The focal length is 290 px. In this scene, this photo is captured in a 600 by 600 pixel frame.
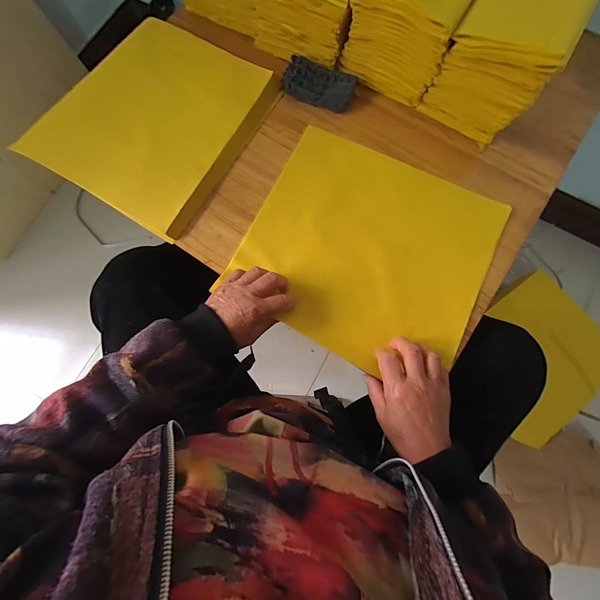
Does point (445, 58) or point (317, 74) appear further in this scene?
point (317, 74)

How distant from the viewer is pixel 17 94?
2.654 feet

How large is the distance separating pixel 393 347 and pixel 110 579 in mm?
315

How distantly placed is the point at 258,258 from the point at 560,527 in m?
0.997

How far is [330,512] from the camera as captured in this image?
210mm

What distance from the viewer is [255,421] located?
311 millimetres

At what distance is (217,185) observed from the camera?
435 mm

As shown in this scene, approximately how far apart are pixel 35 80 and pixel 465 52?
1.088 m

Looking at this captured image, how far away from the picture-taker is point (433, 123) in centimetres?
44.6

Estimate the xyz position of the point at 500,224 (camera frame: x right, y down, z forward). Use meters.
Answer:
(0.279, -0.105, 0.409)

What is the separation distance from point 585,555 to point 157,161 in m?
1.248

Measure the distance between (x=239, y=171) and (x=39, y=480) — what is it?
404 mm

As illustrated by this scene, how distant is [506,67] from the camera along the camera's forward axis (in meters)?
0.344

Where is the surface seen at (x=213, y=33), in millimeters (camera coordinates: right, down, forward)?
(-143, -442, 487)

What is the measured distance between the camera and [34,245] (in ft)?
2.985

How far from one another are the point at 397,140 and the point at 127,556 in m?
0.539

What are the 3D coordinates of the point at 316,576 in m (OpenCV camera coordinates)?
(0.009, 0.154, 0.164)

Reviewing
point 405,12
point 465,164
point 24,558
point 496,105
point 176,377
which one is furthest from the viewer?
point 465,164

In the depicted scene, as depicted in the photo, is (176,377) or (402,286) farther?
(402,286)

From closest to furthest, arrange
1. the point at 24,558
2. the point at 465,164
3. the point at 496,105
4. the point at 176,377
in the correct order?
the point at 24,558
the point at 176,377
the point at 496,105
the point at 465,164

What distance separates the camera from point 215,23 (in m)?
0.490

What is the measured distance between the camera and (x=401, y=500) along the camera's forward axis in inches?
9.39
